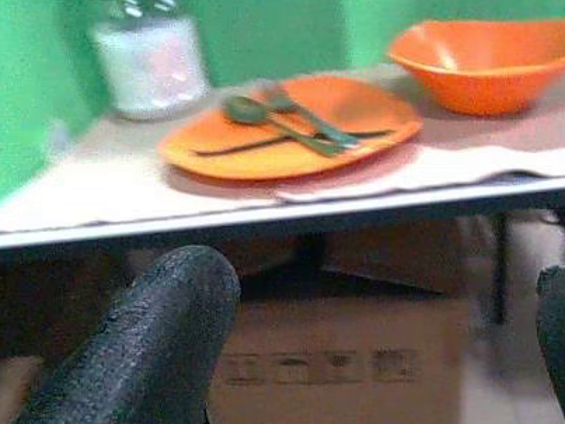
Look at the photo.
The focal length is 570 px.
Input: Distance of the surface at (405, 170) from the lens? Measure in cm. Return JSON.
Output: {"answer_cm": 43.6}
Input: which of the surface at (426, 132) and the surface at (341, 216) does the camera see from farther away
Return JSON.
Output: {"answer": "surface at (426, 132)"}
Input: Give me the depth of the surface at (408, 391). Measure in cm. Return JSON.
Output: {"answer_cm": 65.8}
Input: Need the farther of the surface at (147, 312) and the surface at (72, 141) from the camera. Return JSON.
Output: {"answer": "surface at (72, 141)"}
